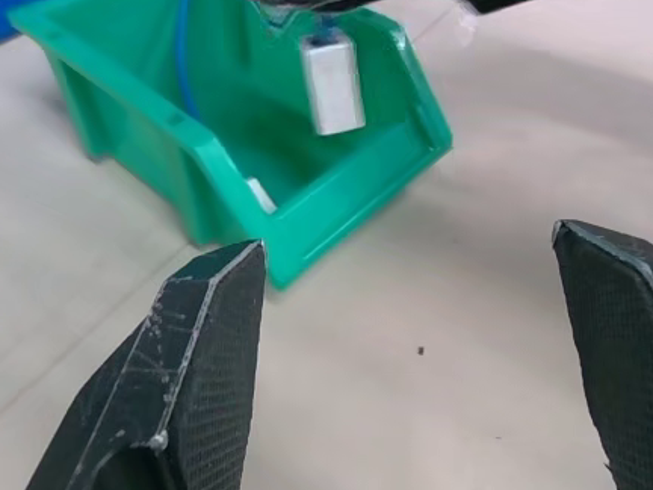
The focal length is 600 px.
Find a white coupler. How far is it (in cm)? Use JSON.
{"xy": [330, 85], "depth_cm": 22.8}
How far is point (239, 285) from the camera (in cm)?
8.5
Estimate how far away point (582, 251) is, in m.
0.09
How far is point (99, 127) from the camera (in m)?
0.30
